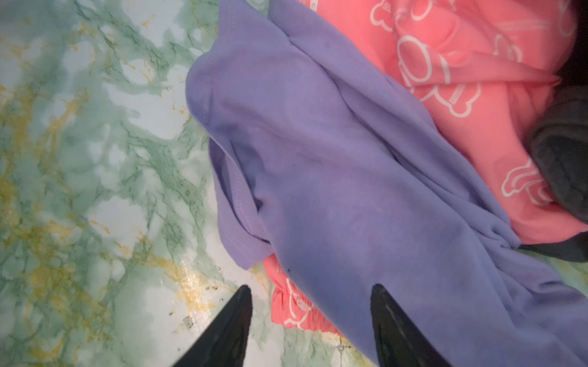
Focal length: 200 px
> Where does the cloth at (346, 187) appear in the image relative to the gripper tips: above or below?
above
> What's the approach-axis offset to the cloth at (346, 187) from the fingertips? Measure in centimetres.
7.0 cm
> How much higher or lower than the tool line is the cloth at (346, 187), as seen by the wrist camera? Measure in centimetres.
1.4 cm up
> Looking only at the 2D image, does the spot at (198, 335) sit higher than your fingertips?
no
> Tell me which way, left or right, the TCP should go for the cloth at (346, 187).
right
